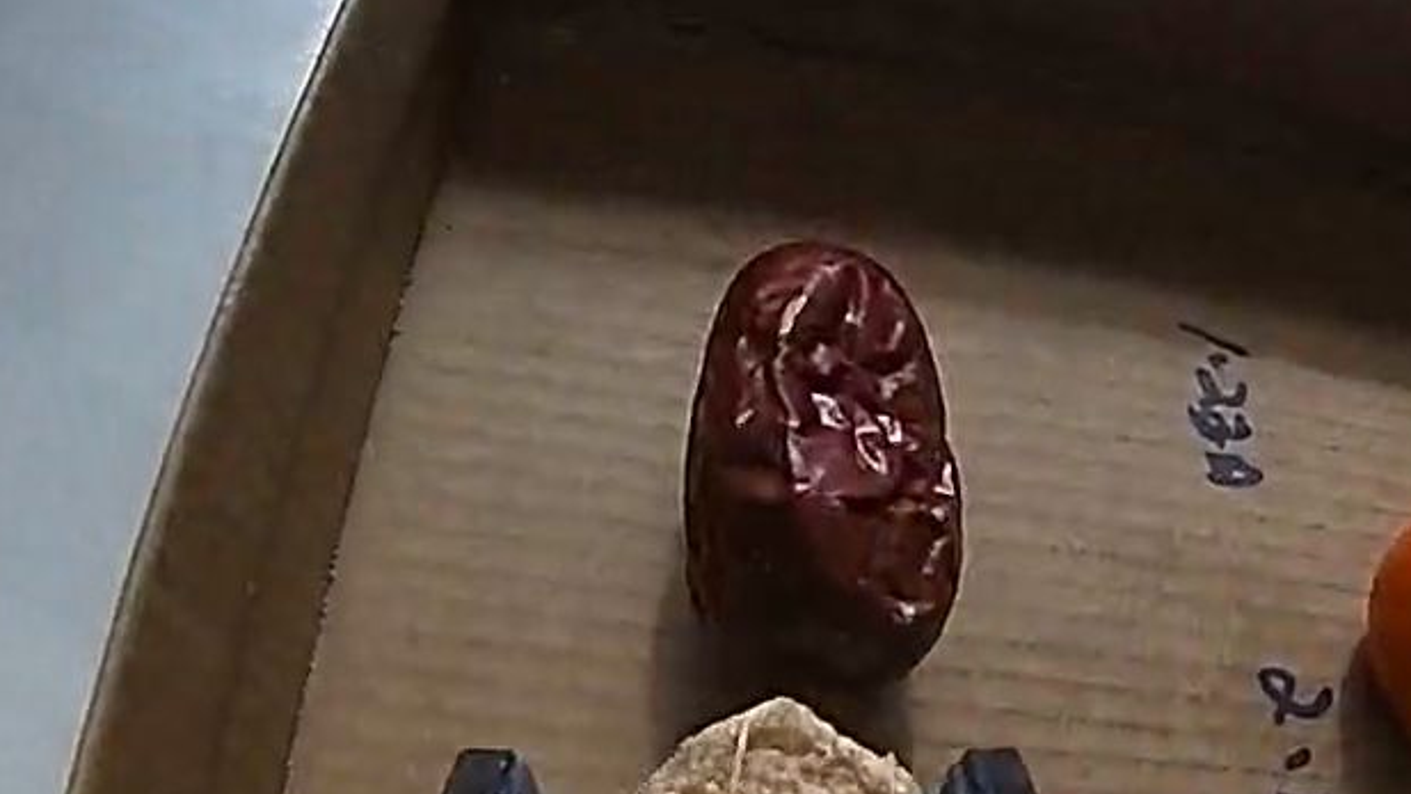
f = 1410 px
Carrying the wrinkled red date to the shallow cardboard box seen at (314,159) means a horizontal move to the left in the frame.
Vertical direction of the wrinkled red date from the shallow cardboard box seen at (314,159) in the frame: down
